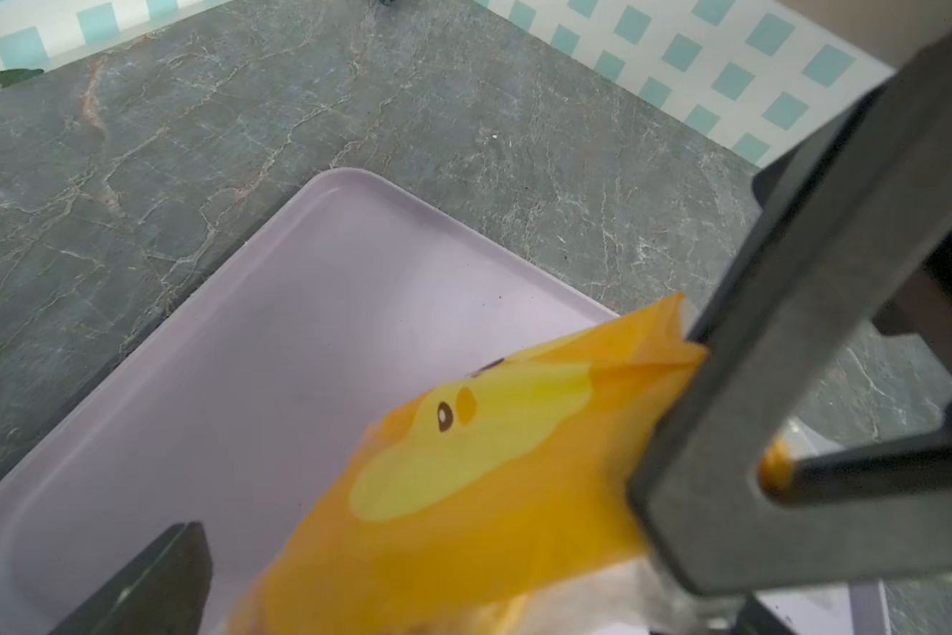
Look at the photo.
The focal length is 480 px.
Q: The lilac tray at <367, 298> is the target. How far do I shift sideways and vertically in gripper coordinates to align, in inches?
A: 1.2 to the left, then 1.9 down
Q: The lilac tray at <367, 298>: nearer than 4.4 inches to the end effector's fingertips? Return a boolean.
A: false
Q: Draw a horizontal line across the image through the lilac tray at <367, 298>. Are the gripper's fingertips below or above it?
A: below
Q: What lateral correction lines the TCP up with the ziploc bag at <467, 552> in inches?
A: 0.3 to the right
